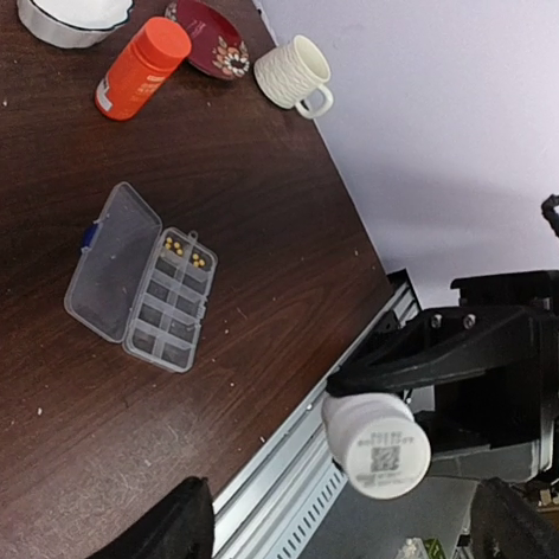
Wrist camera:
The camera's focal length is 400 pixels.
1. If a divider were set up midway between the orange bottle located at (161, 44) and the white bottle cap located at (374, 438), which compartment would the orange bottle located at (161, 44) end up in, from the camera's view: right or left?
left
2. Suppose the white bottle cap located at (374, 438) gets carried past the orange bottle located at (161, 44) to its far side. Would it go right or left across the image?
left
3. Flicking between left and right images of a stereo camera here, which would appear to jump more: the orange bottle located at (161, 44) or the white bottle cap located at (374, 438)?
the white bottle cap
4. Once the picture is rotated 180 degrees, which would have the larger top-origin y pixel value, the orange bottle located at (161, 44) or the white bottle cap located at (374, 438)?
the orange bottle
5. If the two were slid sideways, each keeping its distance from the camera, until they overlapped in the picture, which of the white bottle cap located at (374, 438) or the orange bottle located at (161, 44) would be on top?
the white bottle cap
